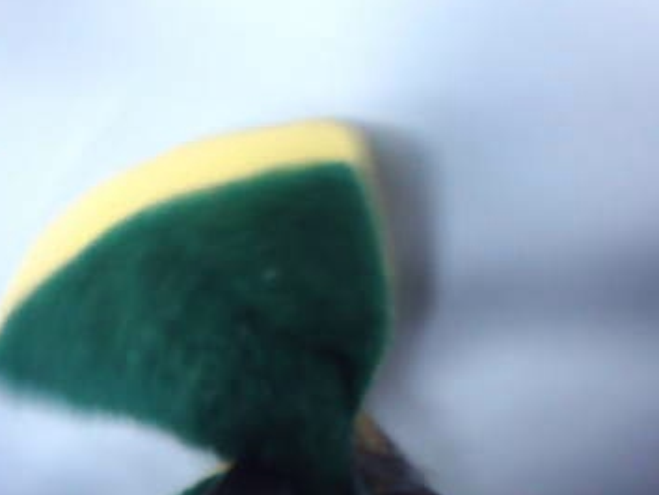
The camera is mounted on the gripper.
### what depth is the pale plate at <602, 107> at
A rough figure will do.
About 0.18 m.

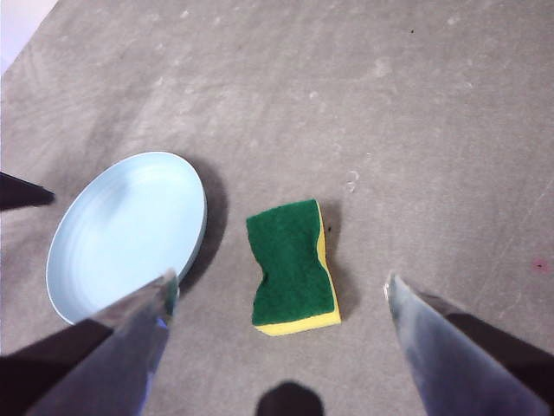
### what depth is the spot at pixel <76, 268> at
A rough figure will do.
About 0.43 m.

